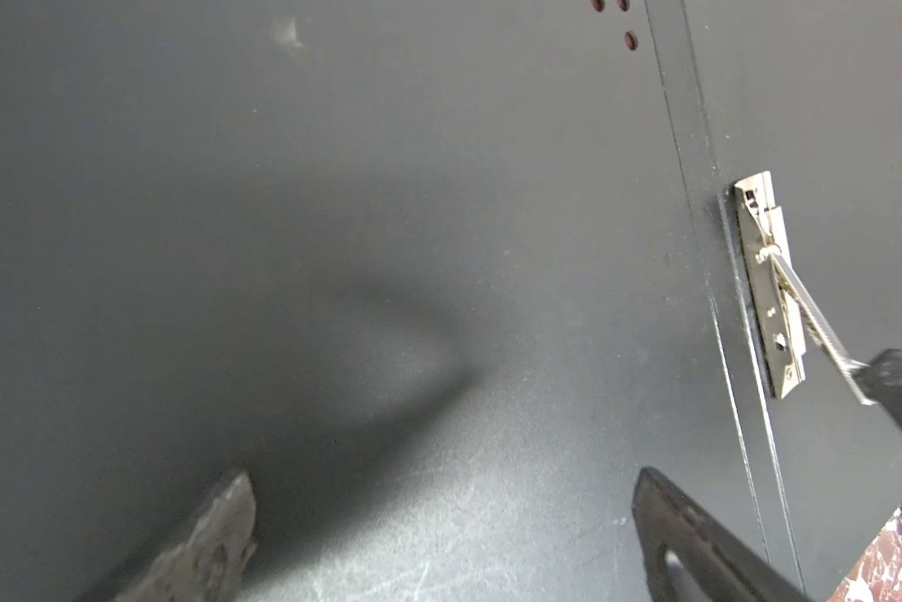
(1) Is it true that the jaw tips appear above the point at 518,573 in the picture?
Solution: Yes.
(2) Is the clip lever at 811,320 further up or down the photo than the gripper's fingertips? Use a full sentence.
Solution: The clip lever at 811,320 is further up in the photo.
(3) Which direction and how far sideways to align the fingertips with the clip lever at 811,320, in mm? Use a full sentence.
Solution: The arm's lateral step to align the jaws with the clip lever at 811,320 is 167 millimeters right.
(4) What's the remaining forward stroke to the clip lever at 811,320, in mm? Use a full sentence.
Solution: The axial distance from the jaws to the clip lever at 811,320 is 83 millimeters.
